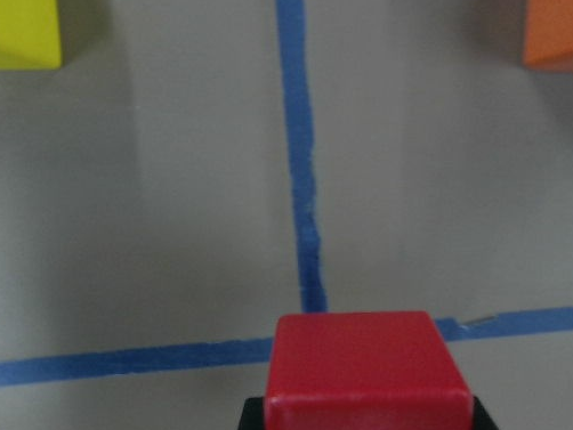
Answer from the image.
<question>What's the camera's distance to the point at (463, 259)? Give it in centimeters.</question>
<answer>Roughly 19.7 cm</answer>
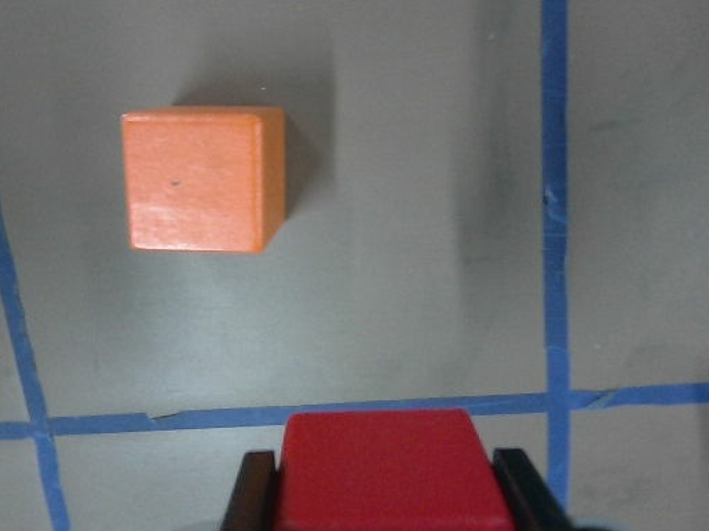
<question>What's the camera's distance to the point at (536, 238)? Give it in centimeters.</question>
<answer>Roughly 26.8 cm</answer>
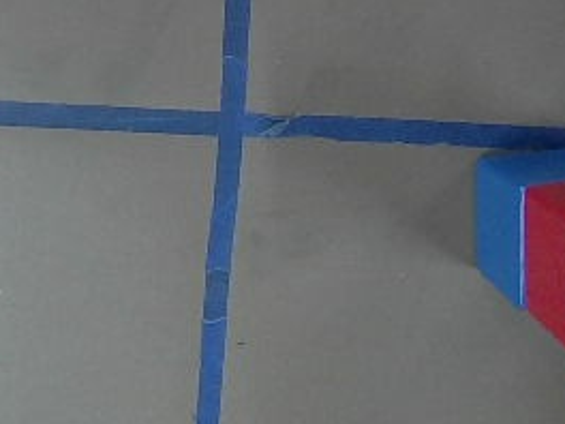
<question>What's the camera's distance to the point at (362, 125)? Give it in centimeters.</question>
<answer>Roughly 40.6 cm</answer>
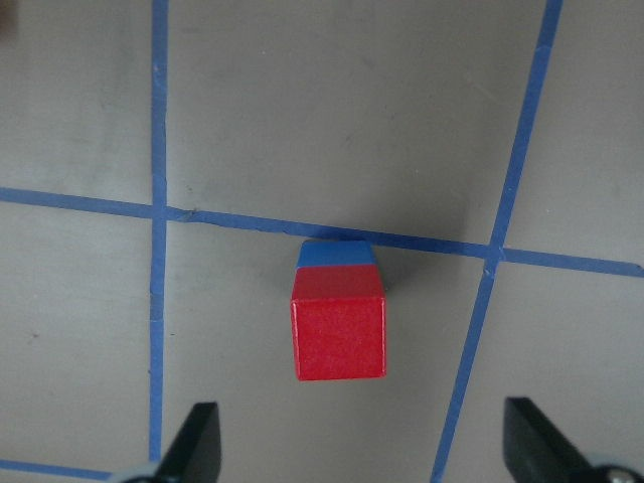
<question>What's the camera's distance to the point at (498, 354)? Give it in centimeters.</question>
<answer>Roughly 35.3 cm</answer>
